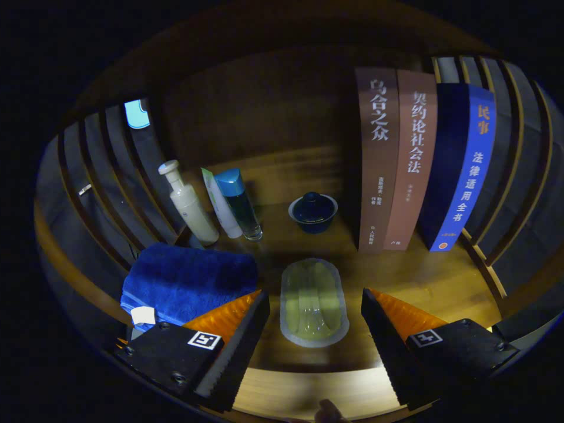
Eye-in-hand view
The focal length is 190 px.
> between the spot at pixel (396, 347) and the spot at pixel (190, 181) which is further from camera
Tell me briefly.
The more distant is the spot at pixel (190, 181).
> Measure the straight-line distance from the small dark blue lidded bowl located at (313, 212) to the spot at pixel (366, 350). Roughly is fine. Tell me briefly. It may not be in the frame, in which case answer "skip".
Just about 9 inches.
> How far apart, point to point, are the spot at pixel (419, 304) and the spot at pixel (287, 360)? Roughly is fine. Tell me briefly.
Somewhere around 7 inches.
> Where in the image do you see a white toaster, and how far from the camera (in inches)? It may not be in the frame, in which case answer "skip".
skip
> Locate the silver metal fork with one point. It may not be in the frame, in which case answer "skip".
skip
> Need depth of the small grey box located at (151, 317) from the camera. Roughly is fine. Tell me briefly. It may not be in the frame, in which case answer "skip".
skip
> Point to a pale yellow-green oval pack, then give the depth in inches. It may not be in the frame, in which case answer "skip".
(313, 302), 7 inches
